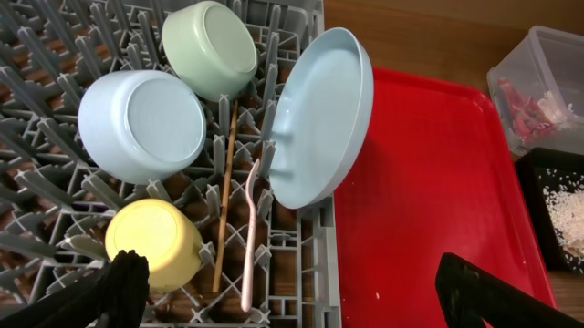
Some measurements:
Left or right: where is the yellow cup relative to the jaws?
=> left
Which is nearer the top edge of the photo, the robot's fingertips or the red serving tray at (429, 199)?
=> the red serving tray at (429, 199)
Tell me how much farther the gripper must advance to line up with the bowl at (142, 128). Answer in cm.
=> 17.6cm
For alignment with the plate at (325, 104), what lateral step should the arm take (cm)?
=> right: 3.5cm
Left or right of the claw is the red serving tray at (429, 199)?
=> right
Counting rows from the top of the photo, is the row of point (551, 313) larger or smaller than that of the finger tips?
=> larger
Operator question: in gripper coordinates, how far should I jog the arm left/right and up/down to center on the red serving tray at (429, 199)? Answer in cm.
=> right: 19.3cm / down: 15.5cm
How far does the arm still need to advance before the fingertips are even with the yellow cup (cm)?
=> 10.7cm
